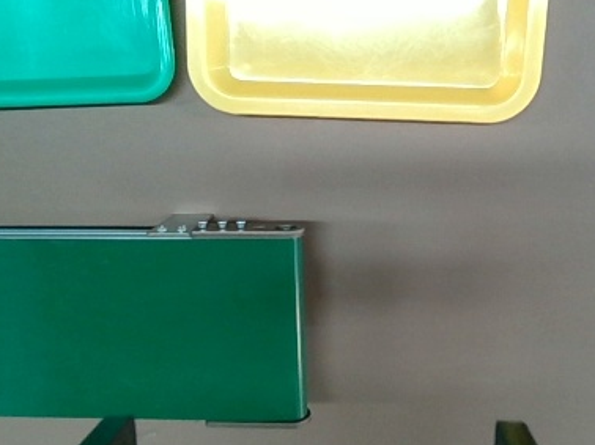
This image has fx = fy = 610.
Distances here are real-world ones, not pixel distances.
- how far between pixel 501,279 and pixel 474,253
- 3.2 cm
- how far is pixel 556,84 from pixel 189,219 in real life
- 31.1 cm
- What is the true 3D distance from pixel 118,216 to pixel 162,368?
- 13.7 cm
- How far is pixel 350,334 from where the picture was taken?
- 53.1 cm
- In this picture, how far from the camera is pixel 556,84?
- 45.6 cm
- Could you estimate how far pixel 474,253 is from the camera?
- 49.8 cm
- distance camera pixel 118,216
- 53.5 cm
